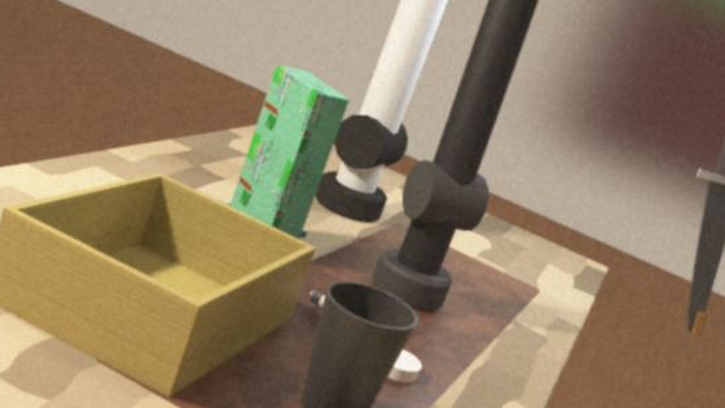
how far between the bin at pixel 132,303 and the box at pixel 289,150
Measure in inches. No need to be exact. 13
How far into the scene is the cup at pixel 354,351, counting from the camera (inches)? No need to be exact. 27
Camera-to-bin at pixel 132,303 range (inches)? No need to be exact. 27
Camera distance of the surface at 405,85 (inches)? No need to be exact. 47
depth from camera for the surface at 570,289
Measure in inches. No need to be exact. 50
